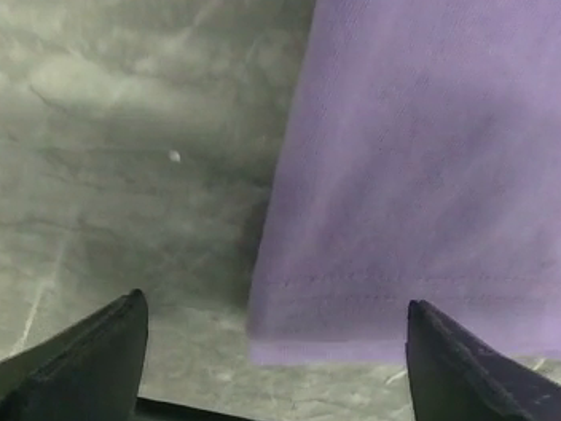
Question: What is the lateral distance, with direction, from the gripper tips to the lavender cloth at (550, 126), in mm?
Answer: 63 right

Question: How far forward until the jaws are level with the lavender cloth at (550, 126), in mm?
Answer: 28

